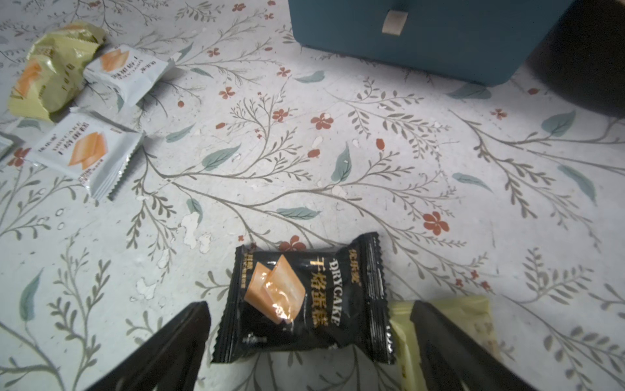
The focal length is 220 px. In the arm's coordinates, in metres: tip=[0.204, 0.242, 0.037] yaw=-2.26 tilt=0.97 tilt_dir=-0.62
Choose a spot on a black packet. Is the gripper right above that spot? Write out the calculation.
Black packet: pixel (297, 291)
Going straight down, the gripper lands at: (313, 316)
Error right in the image: about -0.008 m
Error up in the image: about 0.010 m
Image right, in the arm's axes = (cos(yaw), sin(yaw)) = (cos(-2.26), sin(-2.26)) = (-0.636, -0.772)
Image up, in the arm's axes = (-sin(yaw), cos(yaw)) = (0.772, -0.636)
Move = error right * image right + error up * image up = -0.008 * (-0.636, -0.772) + 0.010 * (0.772, -0.636) = (0.013, 0.000) m
Goal = tip + move = (0.204, 0.242) + (0.013, 0.000) = (0.217, 0.242) m
Length of the move = sqrt(0.013^2 + 0.000^2) = 0.013 m
Lined up (within 0.02 m)? 0.013 < 0.02, so yes
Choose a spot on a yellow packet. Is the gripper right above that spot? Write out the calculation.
Yellow packet: pixel (477, 308)
Going straight down, the gripper lands at: (313, 316)
Error right in the image: about 0.078 m
Error up in the image: about 0.003 m
Image right, in the arm's axes = (cos(yaw), sin(yaw)) = (cos(-2.26), sin(-2.26)) = (-0.636, -0.772)
Image up, in the arm's axes = (-sin(yaw), cos(yaw)) = (0.772, -0.636)
Move = error right * image right + error up * image up = 0.078 * (-0.636, -0.772) + 0.003 * (0.772, -0.636) = (-0.047, -0.062) m
Goal = tip + move = (0.204, 0.242) + (-0.047, -0.062) = (0.157, 0.180) m
Length of the move = sqrt((-0.047)^2 + (-0.062)^2) = 0.078 m
Lined up (within 0.02 m)? 0.078 >= 0.02, so no
